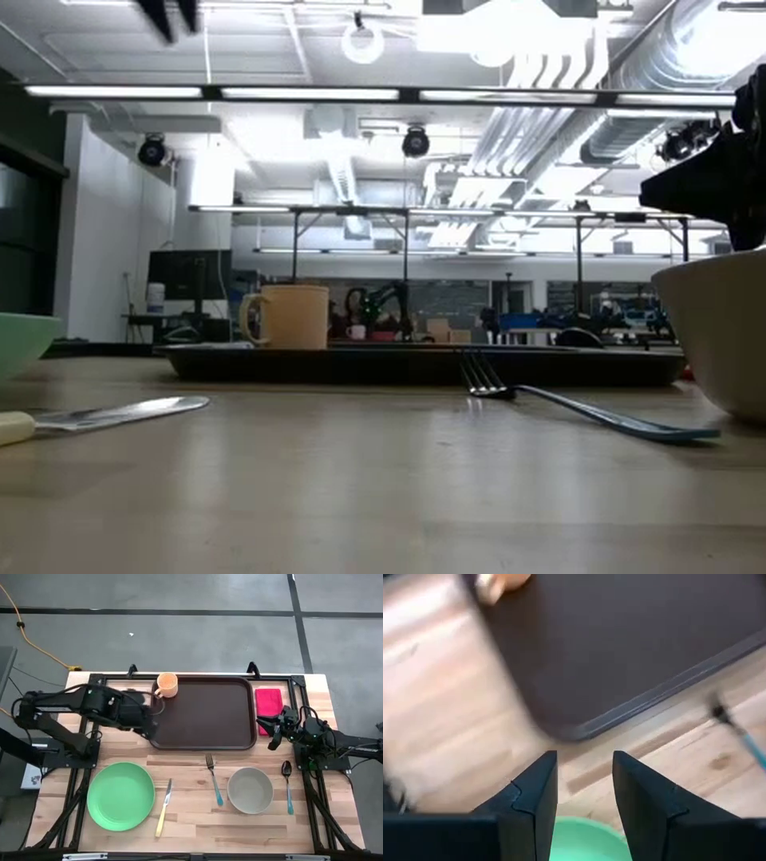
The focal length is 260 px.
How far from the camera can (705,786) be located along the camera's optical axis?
1.292ft

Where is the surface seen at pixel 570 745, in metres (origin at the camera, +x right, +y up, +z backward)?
(-0.007, -0.042, -0.379)

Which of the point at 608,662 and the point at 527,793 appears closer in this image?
the point at 527,793

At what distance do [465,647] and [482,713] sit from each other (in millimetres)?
101

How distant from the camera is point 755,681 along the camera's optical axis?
41.1 centimetres

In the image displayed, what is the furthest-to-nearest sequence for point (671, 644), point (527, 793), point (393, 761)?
1. point (671, 644)
2. point (393, 761)
3. point (527, 793)

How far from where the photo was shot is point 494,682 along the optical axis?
14.72 inches

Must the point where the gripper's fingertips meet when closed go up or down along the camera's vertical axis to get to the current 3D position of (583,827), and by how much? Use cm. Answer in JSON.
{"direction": "down", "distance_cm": 12.9}

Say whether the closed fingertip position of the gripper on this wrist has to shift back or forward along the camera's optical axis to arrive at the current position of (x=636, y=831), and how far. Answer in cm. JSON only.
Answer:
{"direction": "back", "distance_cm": 2.7}

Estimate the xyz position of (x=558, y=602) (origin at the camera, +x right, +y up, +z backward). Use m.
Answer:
(-0.024, 0.173, -0.388)

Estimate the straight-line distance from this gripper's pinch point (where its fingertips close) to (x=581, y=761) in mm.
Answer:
273

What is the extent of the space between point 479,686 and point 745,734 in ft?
1.345

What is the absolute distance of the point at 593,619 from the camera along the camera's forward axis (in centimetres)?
39.2

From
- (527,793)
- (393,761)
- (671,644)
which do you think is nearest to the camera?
(527,793)

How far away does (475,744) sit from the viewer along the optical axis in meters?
0.366

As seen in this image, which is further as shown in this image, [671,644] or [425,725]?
[671,644]

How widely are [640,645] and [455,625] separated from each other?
277mm

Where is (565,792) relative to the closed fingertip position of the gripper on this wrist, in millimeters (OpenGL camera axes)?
(-20, -89, -264)

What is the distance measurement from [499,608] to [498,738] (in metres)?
0.192

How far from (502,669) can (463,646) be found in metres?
0.066

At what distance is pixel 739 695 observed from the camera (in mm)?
408

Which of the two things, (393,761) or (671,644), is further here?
(671,644)

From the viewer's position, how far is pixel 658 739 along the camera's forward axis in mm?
392

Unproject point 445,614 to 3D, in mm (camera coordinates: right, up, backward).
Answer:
(-190, 151, -373)

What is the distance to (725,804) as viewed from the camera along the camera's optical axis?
395mm

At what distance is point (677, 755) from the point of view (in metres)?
0.393

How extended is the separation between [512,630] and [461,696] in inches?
4.77
